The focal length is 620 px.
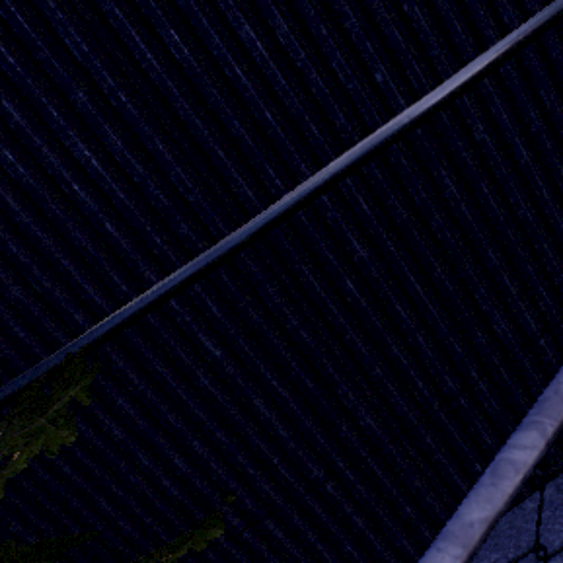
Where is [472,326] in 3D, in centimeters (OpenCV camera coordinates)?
(136, 32, 423)

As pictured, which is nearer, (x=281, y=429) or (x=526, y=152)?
(x=526, y=152)

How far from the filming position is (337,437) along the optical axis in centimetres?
440

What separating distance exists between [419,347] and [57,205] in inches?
97.1

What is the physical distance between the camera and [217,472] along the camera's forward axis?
4519mm

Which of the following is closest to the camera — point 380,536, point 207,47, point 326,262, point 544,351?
point 207,47

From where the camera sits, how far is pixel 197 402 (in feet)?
14.3

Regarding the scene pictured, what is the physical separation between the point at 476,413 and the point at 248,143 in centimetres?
248

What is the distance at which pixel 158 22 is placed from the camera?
144 inches

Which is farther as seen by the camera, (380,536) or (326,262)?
(380,536)

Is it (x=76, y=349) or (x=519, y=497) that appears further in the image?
(x=519, y=497)

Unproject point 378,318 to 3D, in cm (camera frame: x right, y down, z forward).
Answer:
(68, 26, 416)

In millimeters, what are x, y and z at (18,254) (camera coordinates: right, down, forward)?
(-1558, -149, 4071)

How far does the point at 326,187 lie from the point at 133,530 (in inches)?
117

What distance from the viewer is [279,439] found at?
14.5 feet

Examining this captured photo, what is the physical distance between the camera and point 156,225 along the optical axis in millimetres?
3972

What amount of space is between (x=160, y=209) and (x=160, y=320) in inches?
28.6

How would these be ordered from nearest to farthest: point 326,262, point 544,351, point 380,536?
point 326,262, point 544,351, point 380,536

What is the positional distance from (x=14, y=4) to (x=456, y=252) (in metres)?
2.91

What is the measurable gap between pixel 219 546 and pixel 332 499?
0.95 metres

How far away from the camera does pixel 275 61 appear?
3751mm

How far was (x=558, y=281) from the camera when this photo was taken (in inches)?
166

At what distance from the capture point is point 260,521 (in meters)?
4.65
